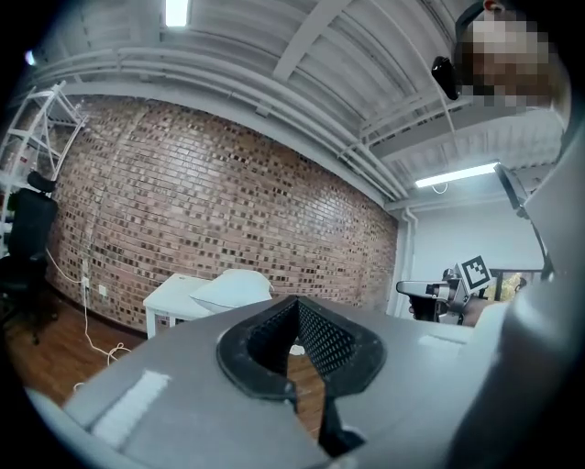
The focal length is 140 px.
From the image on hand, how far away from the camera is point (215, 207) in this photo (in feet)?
3.73

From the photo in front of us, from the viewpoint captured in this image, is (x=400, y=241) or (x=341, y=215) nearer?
(x=341, y=215)

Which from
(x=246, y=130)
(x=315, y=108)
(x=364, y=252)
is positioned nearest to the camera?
(x=315, y=108)

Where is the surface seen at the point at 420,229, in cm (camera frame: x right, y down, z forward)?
(265.3, -8.0, 225.3)

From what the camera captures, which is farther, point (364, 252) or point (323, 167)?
point (364, 252)

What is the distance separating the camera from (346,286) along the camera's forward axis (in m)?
1.90

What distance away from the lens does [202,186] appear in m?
1.08

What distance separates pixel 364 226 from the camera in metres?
2.14

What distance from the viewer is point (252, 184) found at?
130.4 cm

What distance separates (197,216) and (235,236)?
0.38 meters

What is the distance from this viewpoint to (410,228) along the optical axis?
2.41 metres

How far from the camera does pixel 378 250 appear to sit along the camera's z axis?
2.35m

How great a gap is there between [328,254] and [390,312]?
2.41 metres

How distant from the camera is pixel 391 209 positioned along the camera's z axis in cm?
245.5

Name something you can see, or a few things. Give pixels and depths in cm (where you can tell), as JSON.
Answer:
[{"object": "cushion", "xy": [237, 286], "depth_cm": 70.2}, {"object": "table", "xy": [168, 300]}]

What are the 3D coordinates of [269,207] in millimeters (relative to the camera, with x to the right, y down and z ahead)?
(-239, -272, 1383)

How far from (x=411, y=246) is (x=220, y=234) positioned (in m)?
3.30

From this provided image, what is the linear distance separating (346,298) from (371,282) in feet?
2.37
